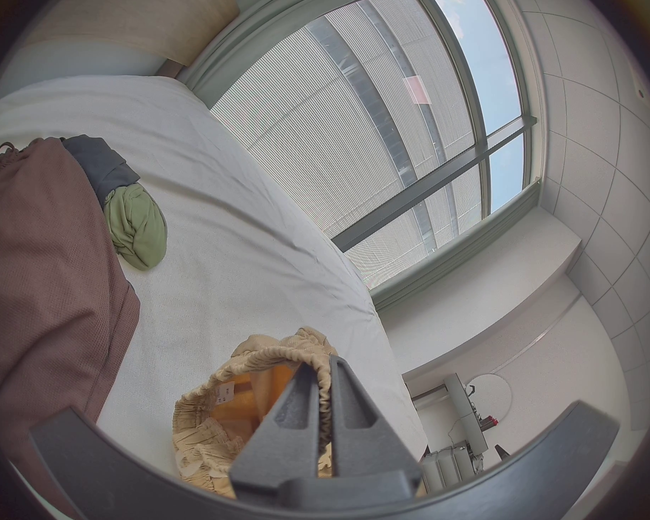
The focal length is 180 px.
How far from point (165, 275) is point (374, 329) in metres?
1.049

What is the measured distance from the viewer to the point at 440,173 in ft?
4.214

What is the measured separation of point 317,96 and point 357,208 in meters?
0.857

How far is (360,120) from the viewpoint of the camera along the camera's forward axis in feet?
3.295

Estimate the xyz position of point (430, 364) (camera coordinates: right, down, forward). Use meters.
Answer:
(1.116, 1.095, 1.607)

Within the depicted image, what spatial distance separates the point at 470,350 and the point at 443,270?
1.022 meters

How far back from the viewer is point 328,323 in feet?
1.936

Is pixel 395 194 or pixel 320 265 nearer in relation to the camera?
pixel 320 265

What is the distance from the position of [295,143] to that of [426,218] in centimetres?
125.8

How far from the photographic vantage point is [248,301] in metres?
0.350

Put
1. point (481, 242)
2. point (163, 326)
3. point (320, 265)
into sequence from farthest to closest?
point (481, 242)
point (320, 265)
point (163, 326)

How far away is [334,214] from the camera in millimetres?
1436

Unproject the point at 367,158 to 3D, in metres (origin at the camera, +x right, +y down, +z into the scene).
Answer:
(0.303, -0.719, 1.188)

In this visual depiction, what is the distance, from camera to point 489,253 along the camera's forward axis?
1689mm

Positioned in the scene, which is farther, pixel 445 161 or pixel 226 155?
pixel 445 161

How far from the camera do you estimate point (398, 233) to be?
1568mm

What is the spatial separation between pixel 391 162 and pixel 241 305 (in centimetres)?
138.8

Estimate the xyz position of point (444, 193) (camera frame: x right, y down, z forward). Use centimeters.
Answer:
(104.0, -58.0, 138.2)

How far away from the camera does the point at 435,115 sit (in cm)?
102.2

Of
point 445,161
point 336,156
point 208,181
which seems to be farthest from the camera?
point 445,161

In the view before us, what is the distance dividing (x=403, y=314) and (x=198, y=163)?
2171mm

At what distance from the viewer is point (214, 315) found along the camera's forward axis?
263 mm

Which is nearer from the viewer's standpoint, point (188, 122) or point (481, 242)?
point (188, 122)
